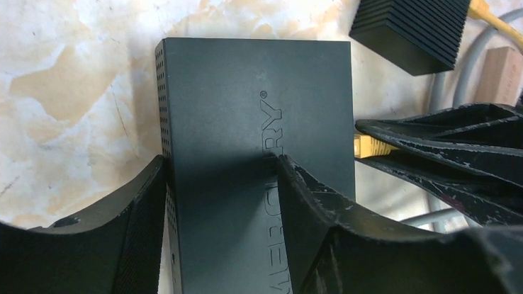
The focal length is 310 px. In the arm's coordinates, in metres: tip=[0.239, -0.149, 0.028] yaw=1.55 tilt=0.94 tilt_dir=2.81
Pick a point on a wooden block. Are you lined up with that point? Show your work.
Wooden block: at (503, 66)
Spot straight below the gripper: (227, 163)
Gap right in the picture ≈ 0.231 m
Gap up in the picture ≈ 0.066 m
Picture right, in the arm's axes = (cos(yaw), sin(yaw)) = (cos(1.55), sin(1.55)) = (0.021, 1.000)
Picture up, in the arm's axes = (-sin(yaw), cos(yaw)) = (-1.000, 0.021)
Move = gap right × picture right + gap up × picture up = 0.231 × (0.021, 1.000) + 0.066 × (-1.000, 0.021) = (-0.061, 0.232) m
New position = tip + move = (0.239, -0.149) + (-0.061, 0.232) = (0.178, 0.083) m
Distance to move = √((-0.061)² + 0.232²) = 0.240 m
Lined up (within 0.02 m)? 0.240 ≥ 0.02, so no
